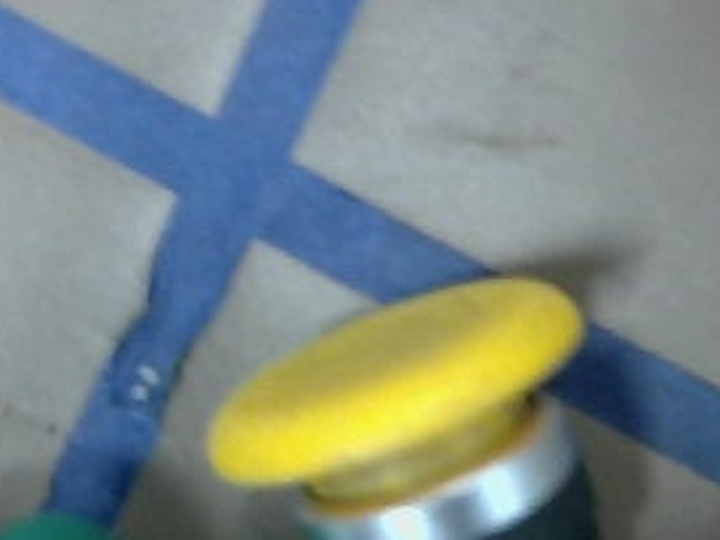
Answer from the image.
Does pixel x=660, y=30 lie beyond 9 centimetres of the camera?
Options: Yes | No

Yes

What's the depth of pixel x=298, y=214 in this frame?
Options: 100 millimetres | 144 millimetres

144 millimetres

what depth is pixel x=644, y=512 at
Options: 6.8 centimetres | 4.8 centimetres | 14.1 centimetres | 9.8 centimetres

14.1 centimetres

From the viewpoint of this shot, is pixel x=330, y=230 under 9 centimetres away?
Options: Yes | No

No

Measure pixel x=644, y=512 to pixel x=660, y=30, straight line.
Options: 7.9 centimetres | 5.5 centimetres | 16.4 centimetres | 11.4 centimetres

5.5 centimetres

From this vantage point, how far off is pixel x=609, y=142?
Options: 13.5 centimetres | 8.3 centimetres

13.5 centimetres

